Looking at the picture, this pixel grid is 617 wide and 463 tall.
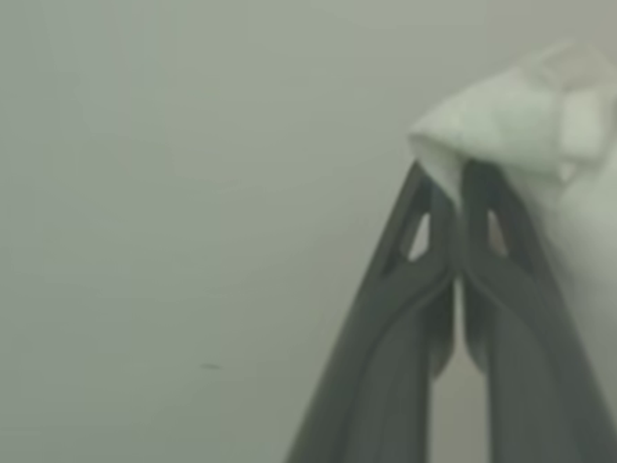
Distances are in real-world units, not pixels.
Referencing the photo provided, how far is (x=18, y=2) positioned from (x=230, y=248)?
127 mm

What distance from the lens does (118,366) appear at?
0.332 m

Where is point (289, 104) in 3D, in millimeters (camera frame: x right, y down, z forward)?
(-8, -51, 280)

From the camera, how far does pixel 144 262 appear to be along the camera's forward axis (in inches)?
12.65

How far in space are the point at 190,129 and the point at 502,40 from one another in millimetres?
131

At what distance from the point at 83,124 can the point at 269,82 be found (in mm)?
79

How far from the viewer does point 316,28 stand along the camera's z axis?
0.264m

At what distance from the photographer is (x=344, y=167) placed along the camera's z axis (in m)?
0.286

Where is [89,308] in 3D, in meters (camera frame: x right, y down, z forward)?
(-0.091, 0.031, 0.331)

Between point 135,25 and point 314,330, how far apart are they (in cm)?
14.8

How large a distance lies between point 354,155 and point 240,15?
71mm

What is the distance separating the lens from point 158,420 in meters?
0.335

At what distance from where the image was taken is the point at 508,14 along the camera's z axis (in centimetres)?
24.5

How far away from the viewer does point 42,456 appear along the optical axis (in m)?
0.348

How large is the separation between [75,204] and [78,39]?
7.1 centimetres

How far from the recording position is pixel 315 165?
0.289 m

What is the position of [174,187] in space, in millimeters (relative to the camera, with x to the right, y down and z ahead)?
(-55, -19, 306)

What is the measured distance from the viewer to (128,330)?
33.0cm
